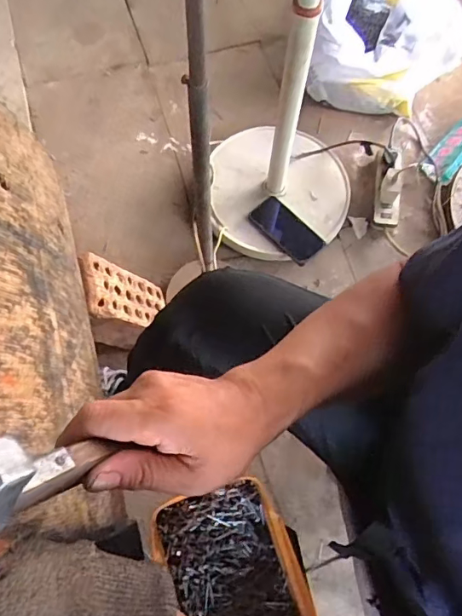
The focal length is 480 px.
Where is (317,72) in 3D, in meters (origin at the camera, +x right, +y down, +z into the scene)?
(0.200, -0.544, 1.108)

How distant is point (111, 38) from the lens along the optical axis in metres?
1.227

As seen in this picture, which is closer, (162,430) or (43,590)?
(43,590)

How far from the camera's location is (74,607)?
225 mm

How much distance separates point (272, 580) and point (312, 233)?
68.6cm

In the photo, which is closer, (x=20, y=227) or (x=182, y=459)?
(x=182, y=459)

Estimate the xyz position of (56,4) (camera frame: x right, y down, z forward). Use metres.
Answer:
(-0.446, -0.777, 1.226)

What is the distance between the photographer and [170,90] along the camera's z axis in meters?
1.151

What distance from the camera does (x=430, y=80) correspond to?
1.143 m

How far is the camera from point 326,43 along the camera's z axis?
109.8cm

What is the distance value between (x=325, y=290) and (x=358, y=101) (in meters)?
0.465

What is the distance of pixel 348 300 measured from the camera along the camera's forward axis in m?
0.420

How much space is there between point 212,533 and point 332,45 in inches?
42.01

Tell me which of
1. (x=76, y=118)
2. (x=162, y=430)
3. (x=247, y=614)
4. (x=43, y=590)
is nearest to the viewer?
(x=43, y=590)

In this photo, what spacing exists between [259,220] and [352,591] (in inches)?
27.39

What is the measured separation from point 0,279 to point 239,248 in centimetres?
64.3

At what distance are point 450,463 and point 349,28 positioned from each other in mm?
1134

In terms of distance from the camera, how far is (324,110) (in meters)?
1.136

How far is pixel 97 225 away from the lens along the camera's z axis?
3.323ft

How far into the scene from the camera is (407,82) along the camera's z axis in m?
1.096

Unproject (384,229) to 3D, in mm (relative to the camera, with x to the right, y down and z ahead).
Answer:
(329, -169, 1036)

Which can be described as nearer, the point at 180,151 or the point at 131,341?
the point at 131,341

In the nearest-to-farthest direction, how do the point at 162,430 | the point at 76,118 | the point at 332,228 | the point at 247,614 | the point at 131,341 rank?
1. the point at 162,430
2. the point at 247,614
3. the point at 131,341
4. the point at 332,228
5. the point at 76,118
